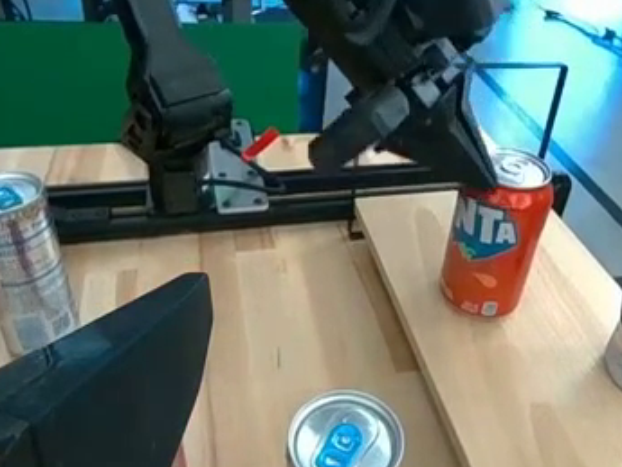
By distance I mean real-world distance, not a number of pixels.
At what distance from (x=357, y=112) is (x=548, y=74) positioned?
3349 millimetres

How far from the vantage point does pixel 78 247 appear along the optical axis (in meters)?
0.57

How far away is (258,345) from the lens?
0.48m

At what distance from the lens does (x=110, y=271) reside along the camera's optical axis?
550 millimetres

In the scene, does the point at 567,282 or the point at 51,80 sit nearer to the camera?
the point at 567,282

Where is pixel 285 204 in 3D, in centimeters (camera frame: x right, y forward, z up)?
(-2.4, 61.0, 3.0)

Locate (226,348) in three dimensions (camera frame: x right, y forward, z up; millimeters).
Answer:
(-65, 480, -91)

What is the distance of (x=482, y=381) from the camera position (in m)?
0.40

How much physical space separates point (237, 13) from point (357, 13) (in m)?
1.26

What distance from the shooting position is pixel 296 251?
0.58 m

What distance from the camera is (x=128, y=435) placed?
0.08 meters

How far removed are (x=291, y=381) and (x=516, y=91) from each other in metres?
2.90

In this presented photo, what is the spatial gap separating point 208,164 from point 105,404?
1.877ft

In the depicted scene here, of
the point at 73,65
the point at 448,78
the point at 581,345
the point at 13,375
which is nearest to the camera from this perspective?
the point at 13,375

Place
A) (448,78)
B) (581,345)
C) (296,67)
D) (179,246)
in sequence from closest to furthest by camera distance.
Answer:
(448,78) → (581,345) → (179,246) → (296,67)

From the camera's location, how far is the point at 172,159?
550 millimetres

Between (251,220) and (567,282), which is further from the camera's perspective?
(251,220)

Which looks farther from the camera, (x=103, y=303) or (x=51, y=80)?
(x=51, y=80)

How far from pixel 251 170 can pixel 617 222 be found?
1.85 metres

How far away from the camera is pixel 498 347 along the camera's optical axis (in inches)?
16.77

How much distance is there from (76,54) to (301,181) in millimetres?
968

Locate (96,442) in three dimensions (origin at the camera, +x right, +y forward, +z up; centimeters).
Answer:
(-2.5, 7.5, -2.5)

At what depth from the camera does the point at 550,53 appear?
3.50 m
